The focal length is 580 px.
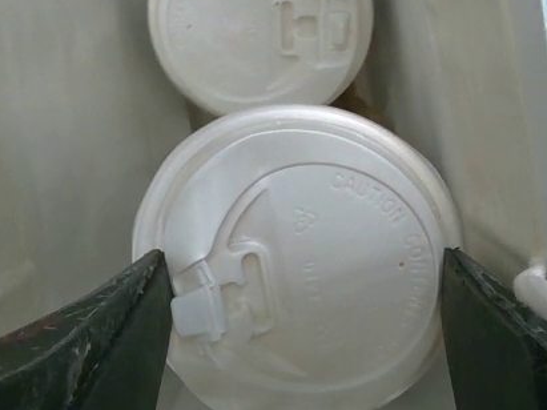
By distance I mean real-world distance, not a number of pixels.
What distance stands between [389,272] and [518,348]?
55mm

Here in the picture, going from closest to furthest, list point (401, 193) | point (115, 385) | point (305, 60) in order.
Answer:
point (115, 385), point (401, 193), point (305, 60)

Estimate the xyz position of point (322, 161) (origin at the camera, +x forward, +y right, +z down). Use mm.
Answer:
(140, 12, -11)

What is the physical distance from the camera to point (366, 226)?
14.1cm

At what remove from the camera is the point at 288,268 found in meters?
0.145

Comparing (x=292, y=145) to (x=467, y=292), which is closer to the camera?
(x=467, y=292)

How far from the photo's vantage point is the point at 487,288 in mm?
112

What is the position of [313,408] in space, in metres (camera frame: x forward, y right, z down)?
(0.149, 0.011, 0.052)

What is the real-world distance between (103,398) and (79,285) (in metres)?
0.098

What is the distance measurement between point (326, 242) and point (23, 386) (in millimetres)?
84

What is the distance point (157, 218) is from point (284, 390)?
5.4cm

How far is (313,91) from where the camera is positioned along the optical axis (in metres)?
0.175

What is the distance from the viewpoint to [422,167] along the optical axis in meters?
0.137

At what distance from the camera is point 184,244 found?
0.471 ft

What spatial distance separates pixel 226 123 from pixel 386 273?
0.178 ft

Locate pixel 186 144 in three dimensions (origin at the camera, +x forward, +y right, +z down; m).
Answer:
(0.143, -0.021, -0.015)

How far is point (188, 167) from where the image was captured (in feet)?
0.467

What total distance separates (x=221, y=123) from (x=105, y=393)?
69mm

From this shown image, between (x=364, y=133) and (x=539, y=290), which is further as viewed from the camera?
(x=364, y=133)

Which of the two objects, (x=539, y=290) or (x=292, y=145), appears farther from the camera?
(x=292, y=145)

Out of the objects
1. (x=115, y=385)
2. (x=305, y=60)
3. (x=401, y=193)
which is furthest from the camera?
(x=305, y=60)

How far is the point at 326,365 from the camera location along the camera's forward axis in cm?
14.8

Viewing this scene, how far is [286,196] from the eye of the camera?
0.143 meters
